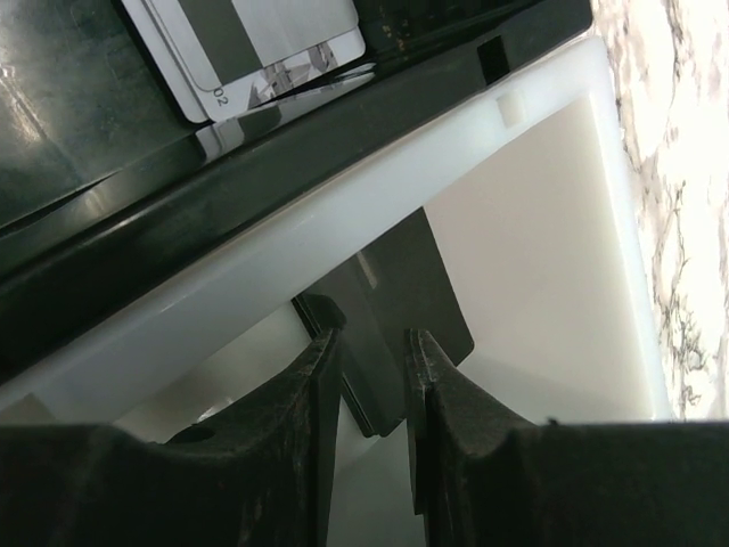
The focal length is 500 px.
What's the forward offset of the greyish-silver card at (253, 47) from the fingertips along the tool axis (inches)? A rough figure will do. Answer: ~2 inches.
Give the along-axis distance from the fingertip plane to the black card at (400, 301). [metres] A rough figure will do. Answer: ~0.02 metres.
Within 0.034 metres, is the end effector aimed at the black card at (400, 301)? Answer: Yes.
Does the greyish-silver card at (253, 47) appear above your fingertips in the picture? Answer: Yes.
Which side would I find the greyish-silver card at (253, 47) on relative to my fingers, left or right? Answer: Left.
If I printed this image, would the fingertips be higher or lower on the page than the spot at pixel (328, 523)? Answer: Higher.
